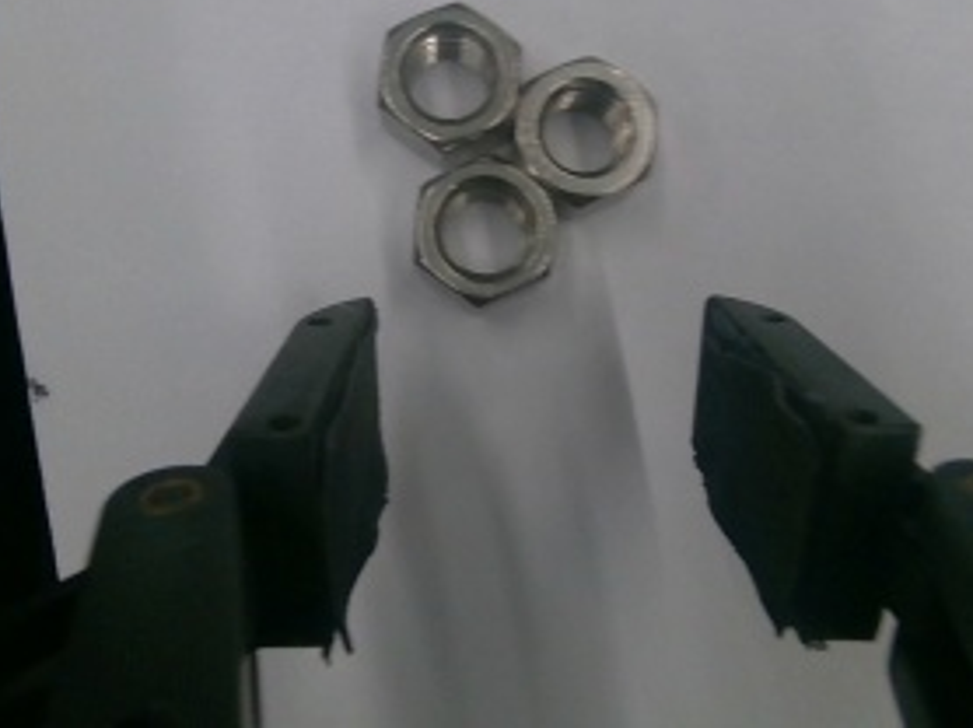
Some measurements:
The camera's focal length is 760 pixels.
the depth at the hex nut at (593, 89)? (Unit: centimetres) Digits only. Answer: 12.0
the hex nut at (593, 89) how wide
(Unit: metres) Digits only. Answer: 0.022
